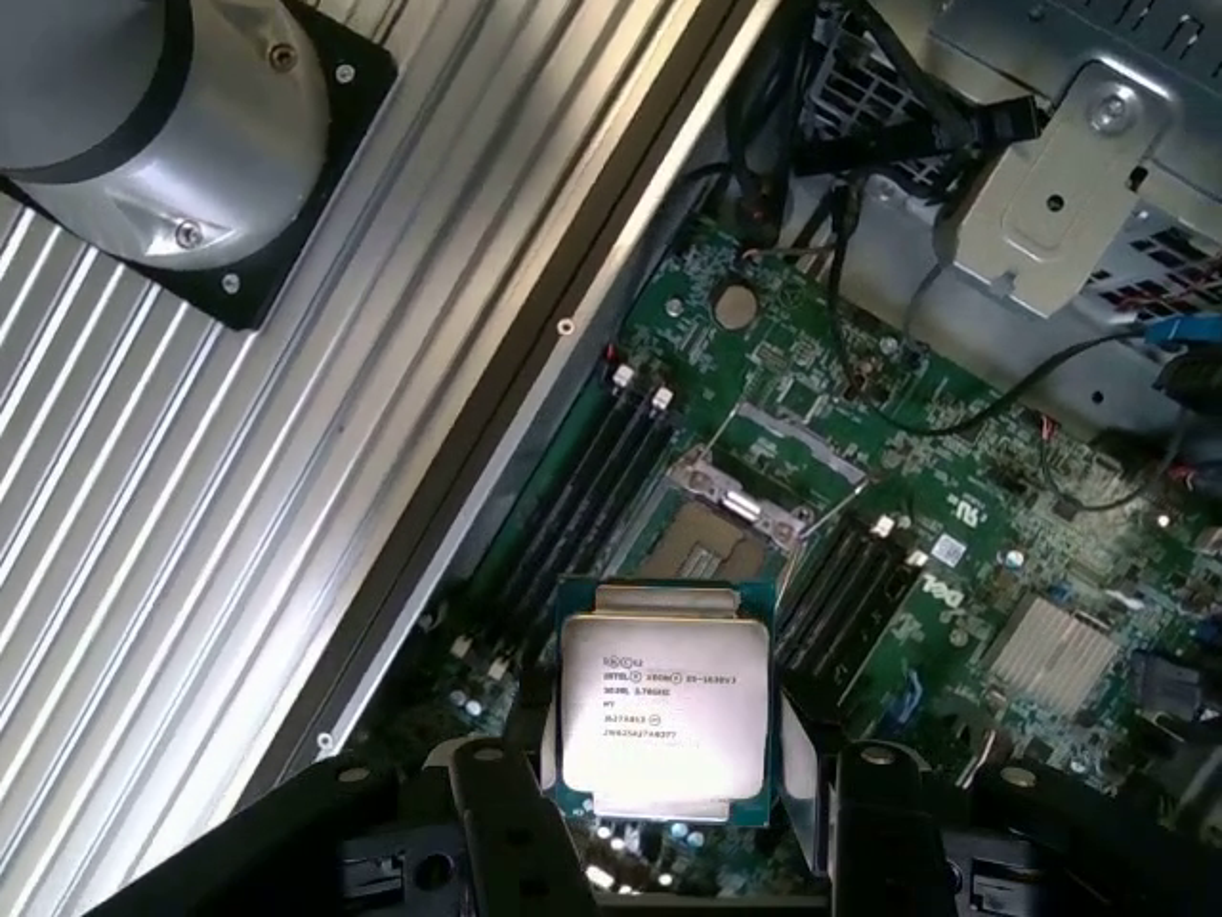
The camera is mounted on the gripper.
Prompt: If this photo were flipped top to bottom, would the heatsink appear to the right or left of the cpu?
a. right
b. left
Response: a

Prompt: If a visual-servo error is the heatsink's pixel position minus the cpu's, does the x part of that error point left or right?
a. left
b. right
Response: b

